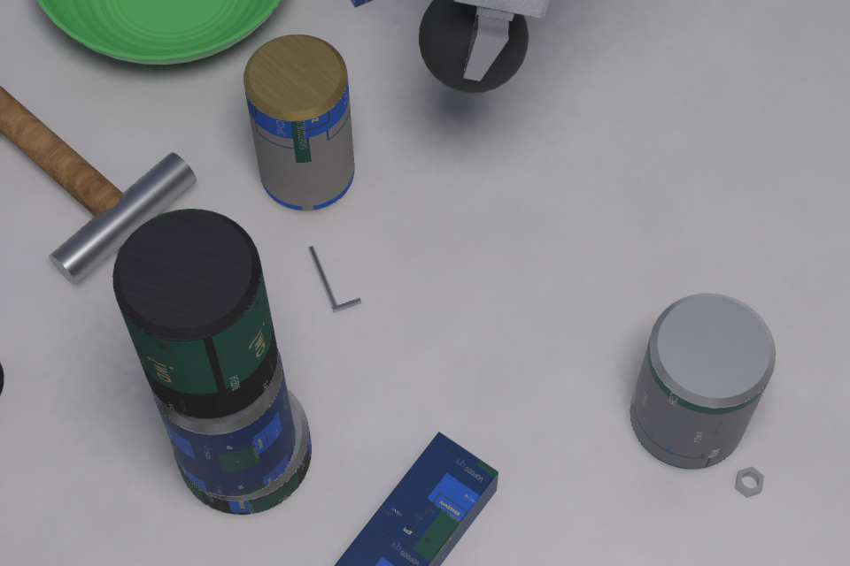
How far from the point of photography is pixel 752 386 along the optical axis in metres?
0.924

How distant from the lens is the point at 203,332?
78.2 centimetres

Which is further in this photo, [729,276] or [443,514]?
[729,276]

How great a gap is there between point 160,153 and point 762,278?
1.397 feet

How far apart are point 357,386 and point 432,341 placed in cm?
5.9

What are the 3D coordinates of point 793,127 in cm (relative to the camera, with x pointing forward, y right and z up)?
(113.6, 26.2, 11.0)

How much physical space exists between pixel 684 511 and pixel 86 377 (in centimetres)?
39.6

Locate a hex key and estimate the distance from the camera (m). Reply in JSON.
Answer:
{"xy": [327, 285], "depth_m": 1.074}

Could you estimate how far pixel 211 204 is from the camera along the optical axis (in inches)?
43.58

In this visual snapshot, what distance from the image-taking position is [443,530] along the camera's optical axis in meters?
0.963

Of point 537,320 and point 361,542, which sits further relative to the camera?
point 537,320

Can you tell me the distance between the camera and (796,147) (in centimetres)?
112.8

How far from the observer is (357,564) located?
37.51 inches

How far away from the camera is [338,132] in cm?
103.4

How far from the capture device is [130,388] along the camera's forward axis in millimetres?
1044

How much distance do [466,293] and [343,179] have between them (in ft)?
0.376

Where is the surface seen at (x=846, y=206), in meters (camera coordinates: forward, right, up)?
(1.106, 0.291, 0.053)

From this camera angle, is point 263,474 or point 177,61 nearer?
point 263,474
